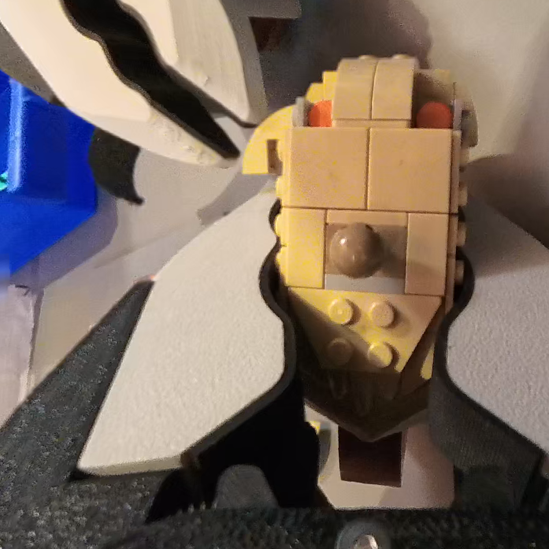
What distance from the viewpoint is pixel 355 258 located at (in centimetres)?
8.2

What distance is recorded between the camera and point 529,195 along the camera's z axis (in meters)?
0.134

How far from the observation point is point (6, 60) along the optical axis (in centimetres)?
15.8

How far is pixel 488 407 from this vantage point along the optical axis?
0.064 metres

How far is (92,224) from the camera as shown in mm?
332

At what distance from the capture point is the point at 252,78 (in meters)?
0.111

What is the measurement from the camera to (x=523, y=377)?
2.66 inches
